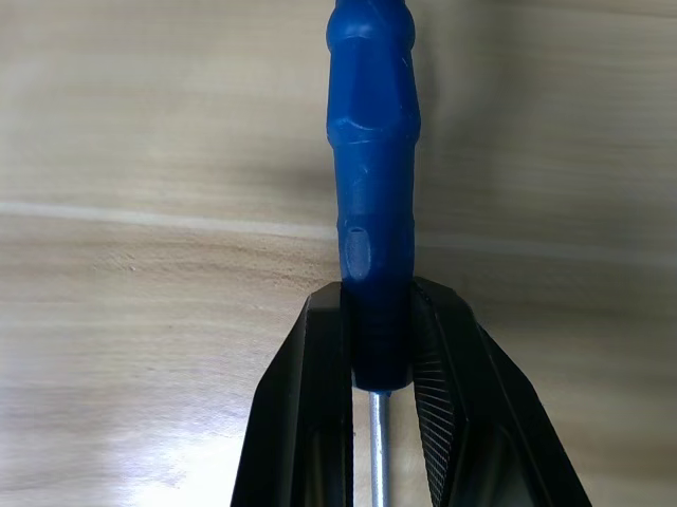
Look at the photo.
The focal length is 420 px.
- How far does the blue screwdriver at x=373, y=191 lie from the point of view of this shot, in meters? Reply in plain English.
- The depth of the blue screwdriver at x=373, y=191 is 0.088 meters.
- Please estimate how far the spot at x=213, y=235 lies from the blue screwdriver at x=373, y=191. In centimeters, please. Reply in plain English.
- The real-world distance between the spot at x=213, y=235 and the blue screwdriver at x=373, y=191 is approximately 6.0 centimeters.
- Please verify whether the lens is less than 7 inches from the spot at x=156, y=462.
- yes
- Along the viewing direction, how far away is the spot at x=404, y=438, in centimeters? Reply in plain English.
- Looking through the camera, the spot at x=404, y=438 is about 11.2 centimeters away.
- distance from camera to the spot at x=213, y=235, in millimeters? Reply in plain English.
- The camera is separated from the spot at x=213, y=235 by 127 millimeters.
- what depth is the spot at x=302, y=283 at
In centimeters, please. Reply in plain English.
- The spot at x=302, y=283 is at a depth of 12.5 centimeters.
